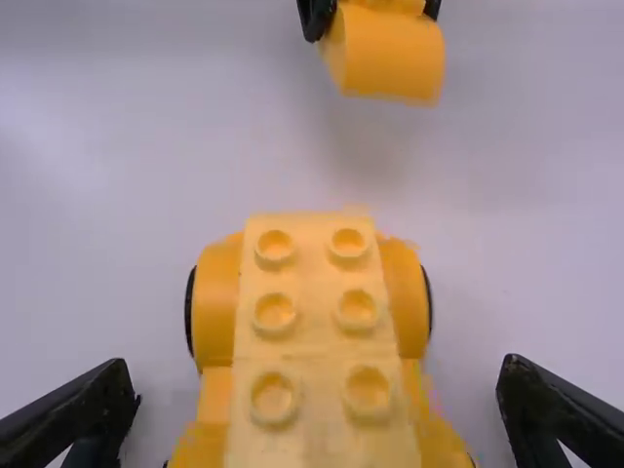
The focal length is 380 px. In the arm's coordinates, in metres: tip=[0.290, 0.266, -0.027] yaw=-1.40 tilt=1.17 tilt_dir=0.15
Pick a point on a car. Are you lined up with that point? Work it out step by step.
Car: pixel (312, 332)
Where the gripper would land if lowered vertically: (316, 378)
Gap right in the picture ~ -0.001 m
Gap up in the picture ~ -0.001 m
Picture right, in the arm's axes = (cos(yaw), sin(yaw)) = (cos(-1.40), sin(-1.40)) = (0.170, -0.985)
Picture up, in the arm's axes = (-sin(yaw), cos(yaw)) = (0.985, 0.170)
Move = gap right * picture right + gap up * picture up = -0.001 * (0.170, -0.985) + (-0.001) * (0.985, 0.170) = (-0.001, 0.001) m
Goal = tip + move = (0.290, 0.266) + (-0.001, 0.001) = (0.289, 0.267) m
Distance to move = sqrt((-0.001)**2 + 0.001**2) = 0.001 m
Lined up (within 0.02 m)? 0.001 < 0.02, so yes
